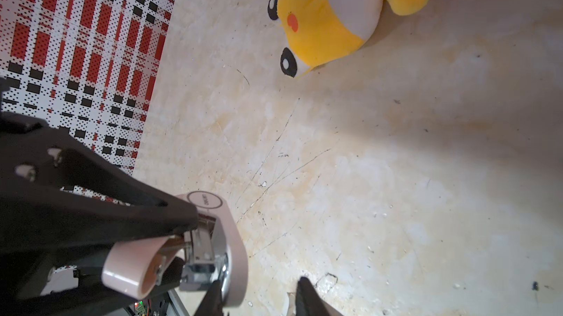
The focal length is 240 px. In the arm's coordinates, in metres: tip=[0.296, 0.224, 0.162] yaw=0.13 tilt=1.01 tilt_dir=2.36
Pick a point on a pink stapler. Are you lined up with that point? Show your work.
Pink stapler: pixel (235, 243)
Spot straight below the gripper: (378, 259)
Gap right in the image ≈ -0.018 m
Gap up in the image ≈ 0.017 m
Image right, in the arm's axes = (cos(yaw), sin(yaw)) = (cos(0.13), sin(0.13)) = (0.992, 0.130)
Image up, in the arm's axes = (-sin(yaw), cos(yaw)) = (-0.130, 0.992)
Move = gap right · image right + gap up · image up = -0.018 · (0.992, 0.130) + 0.017 · (-0.130, 0.992) = (-0.020, 0.015) m
Target = tip + move = (0.296, 0.224) + (-0.020, 0.015) = (0.276, 0.239) m
Length of the move = √((-0.020)² + 0.015²) = 0.025 m
Lined up (within 0.02 m)? 0.025 ≥ 0.02, so no
